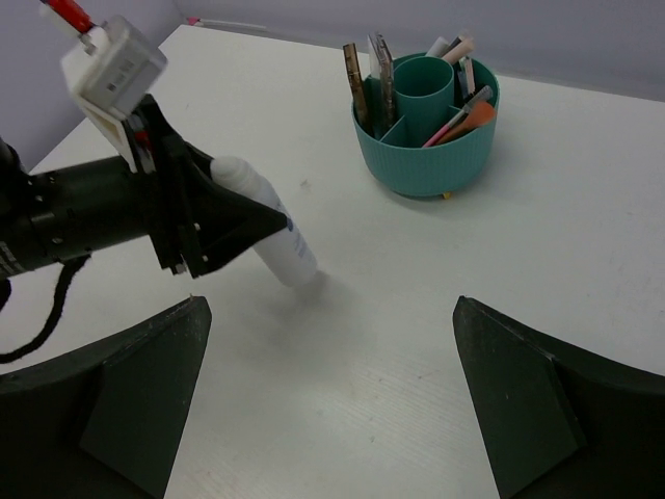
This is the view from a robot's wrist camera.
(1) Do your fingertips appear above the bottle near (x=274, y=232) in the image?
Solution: no
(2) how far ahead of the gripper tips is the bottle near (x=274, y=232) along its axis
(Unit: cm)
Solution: 14.0
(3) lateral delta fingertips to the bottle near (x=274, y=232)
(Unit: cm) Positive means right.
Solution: -4.4
